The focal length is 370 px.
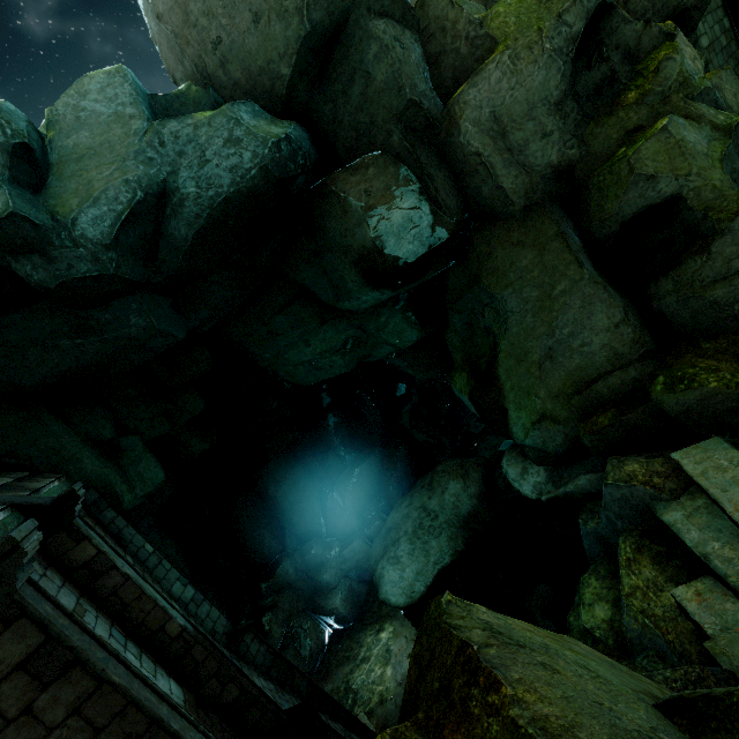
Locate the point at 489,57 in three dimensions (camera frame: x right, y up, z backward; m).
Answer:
(2.60, 6.79, -8.03)

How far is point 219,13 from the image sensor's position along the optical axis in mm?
7082

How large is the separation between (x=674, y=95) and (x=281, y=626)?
22.9m

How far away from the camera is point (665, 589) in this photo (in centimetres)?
598

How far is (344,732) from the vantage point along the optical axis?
11383 millimetres

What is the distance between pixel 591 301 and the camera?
788 cm

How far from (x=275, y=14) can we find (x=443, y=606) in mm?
9651

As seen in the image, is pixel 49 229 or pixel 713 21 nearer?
pixel 49 229

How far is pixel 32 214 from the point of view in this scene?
6688 mm

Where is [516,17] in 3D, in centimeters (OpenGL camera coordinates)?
(304, 726, -762)

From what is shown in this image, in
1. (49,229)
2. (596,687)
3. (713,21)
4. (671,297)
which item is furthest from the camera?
(713,21)

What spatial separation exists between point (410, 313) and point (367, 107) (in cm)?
535

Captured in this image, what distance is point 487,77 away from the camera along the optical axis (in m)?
7.75

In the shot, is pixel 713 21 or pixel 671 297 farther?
pixel 713 21

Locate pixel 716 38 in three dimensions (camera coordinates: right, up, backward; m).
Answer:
(12.44, 11.86, -13.24)

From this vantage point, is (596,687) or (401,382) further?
(401,382)

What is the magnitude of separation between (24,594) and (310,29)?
9.33 metres

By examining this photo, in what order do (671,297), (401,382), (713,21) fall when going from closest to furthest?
(671,297) < (713,21) < (401,382)

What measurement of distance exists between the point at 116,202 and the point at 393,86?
237 inches

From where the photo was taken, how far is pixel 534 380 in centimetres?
873

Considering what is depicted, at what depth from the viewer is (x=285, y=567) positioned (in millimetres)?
19422

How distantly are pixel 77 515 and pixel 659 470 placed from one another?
33.2 ft

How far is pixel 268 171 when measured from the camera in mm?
7727
